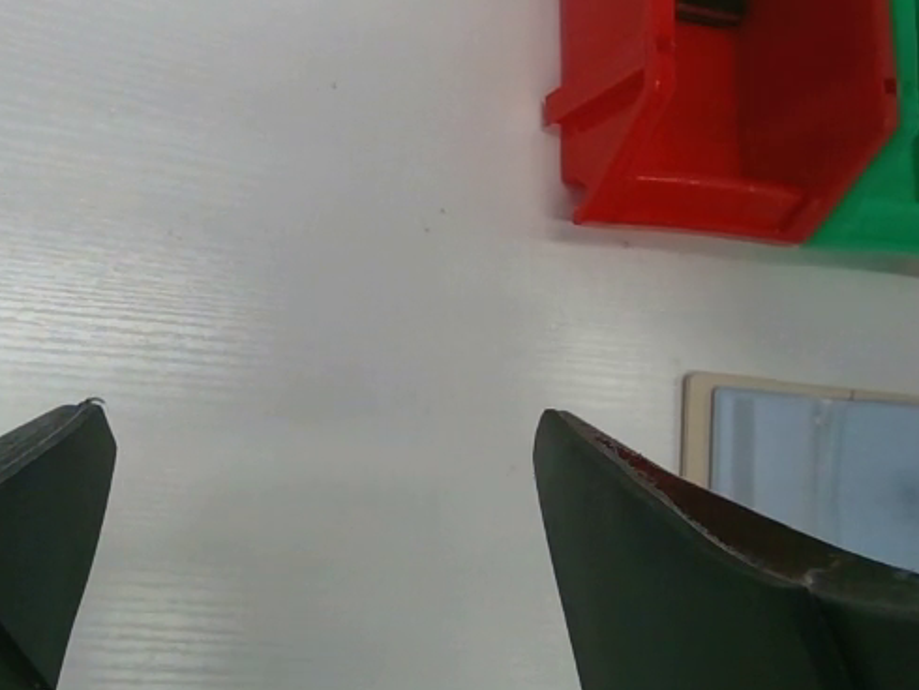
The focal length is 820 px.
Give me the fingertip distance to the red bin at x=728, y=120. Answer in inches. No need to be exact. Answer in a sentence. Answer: The gap between the jaw tips and the red bin at x=728, y=120 is about 13 inches.
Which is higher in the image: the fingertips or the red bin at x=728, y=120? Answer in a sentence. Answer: The red bin at x=728, y=120 is higher in the image.
